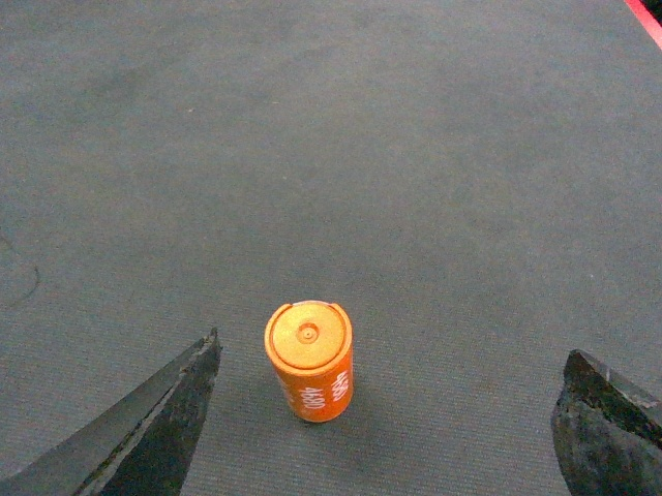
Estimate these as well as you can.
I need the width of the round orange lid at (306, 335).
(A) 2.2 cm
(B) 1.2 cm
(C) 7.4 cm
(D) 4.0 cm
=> D
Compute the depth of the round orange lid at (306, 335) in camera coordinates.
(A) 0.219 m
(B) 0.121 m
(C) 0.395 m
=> A
